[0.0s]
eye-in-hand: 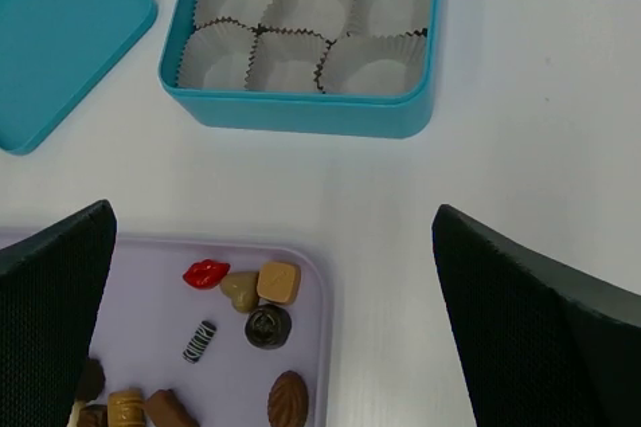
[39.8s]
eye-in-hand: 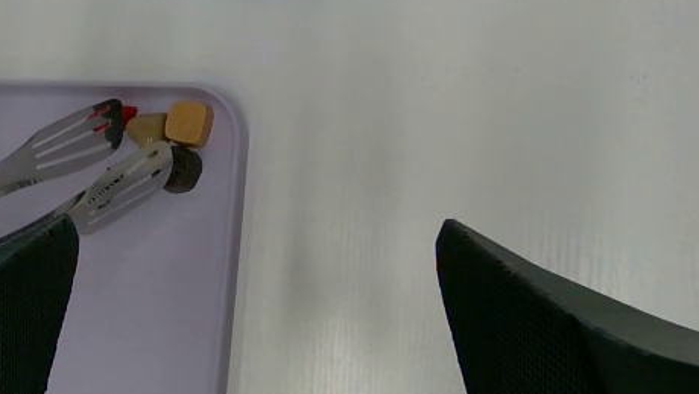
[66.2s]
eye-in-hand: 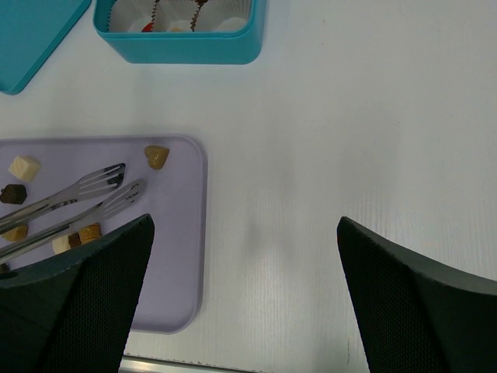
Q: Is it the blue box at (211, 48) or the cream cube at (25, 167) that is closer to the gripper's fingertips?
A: the blue box
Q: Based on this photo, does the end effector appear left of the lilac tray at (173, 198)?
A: no
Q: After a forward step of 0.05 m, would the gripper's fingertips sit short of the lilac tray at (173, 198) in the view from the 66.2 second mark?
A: yes
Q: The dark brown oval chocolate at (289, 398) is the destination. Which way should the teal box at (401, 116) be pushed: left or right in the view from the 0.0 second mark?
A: left
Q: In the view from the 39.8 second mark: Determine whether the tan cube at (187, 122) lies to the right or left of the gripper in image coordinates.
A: left
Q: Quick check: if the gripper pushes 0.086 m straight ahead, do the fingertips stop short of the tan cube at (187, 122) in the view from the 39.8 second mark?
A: yes
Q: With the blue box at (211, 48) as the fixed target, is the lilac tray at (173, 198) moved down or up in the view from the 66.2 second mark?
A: up
